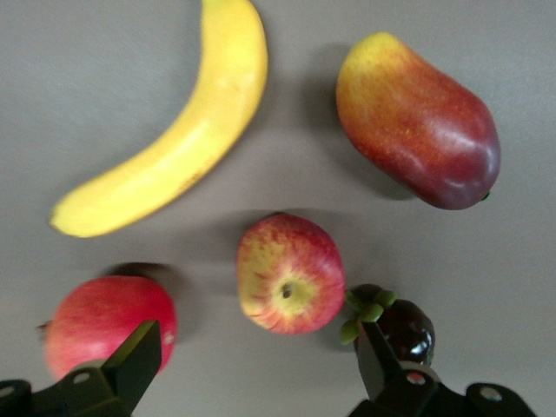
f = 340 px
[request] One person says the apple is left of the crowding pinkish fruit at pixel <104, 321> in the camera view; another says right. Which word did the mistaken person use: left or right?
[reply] Left
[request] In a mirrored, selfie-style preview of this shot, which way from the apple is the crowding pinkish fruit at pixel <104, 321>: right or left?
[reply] Right
